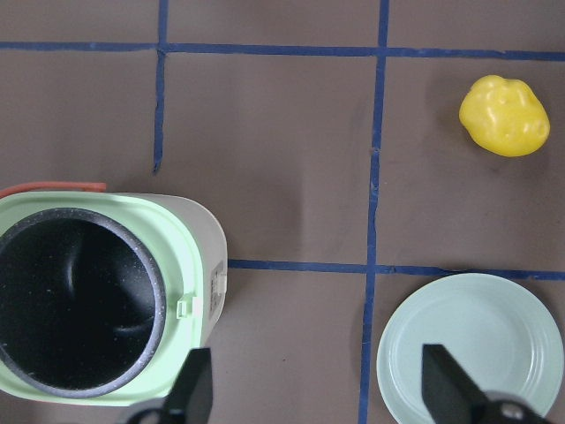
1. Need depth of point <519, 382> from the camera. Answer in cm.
45.9
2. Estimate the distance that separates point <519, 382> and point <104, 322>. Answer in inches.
17.9
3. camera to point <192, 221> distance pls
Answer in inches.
13.4
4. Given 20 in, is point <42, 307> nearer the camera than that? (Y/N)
Y
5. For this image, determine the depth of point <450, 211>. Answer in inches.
18.0
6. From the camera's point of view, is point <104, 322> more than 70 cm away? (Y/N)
N
